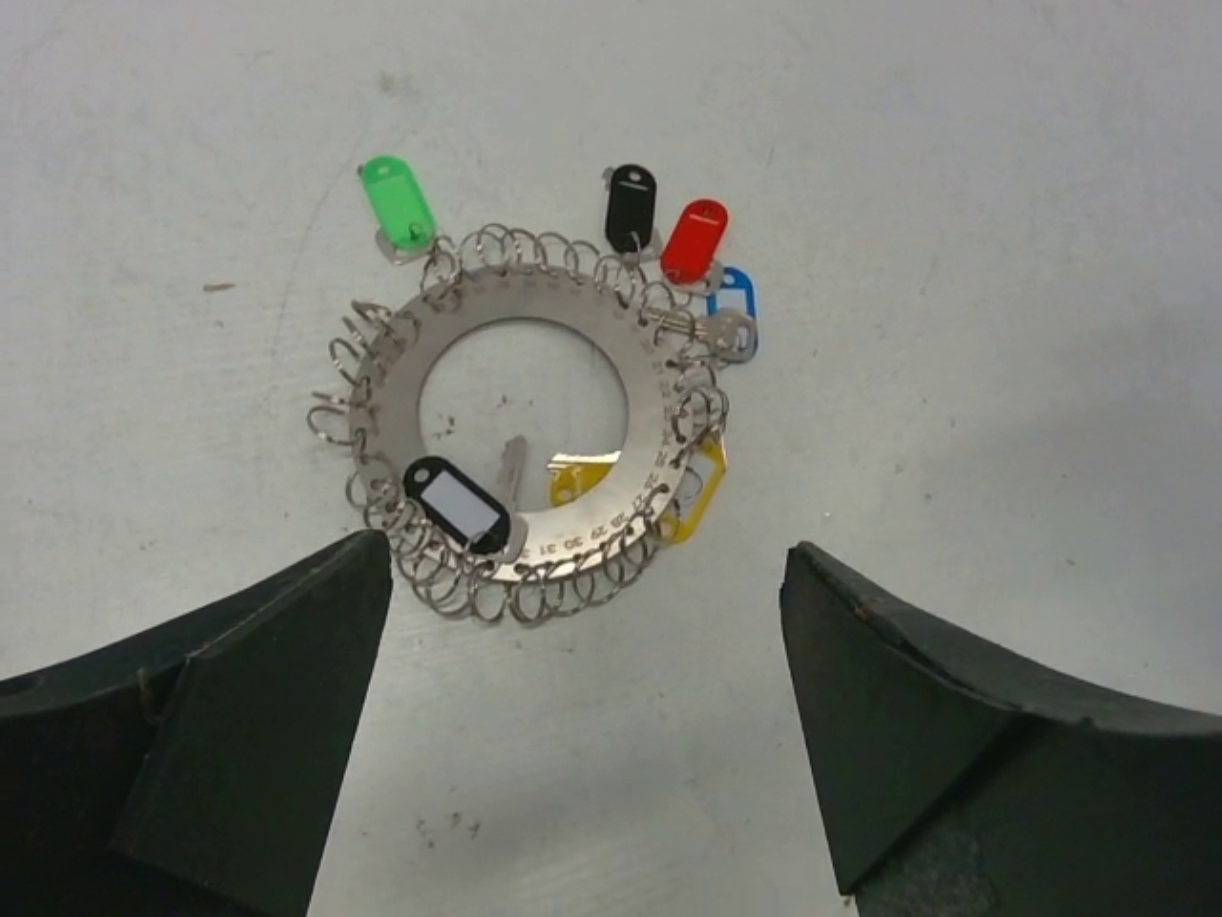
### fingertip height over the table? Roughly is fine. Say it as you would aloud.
fifteen centimetres

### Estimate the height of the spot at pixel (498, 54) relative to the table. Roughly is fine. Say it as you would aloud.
zero centimetres

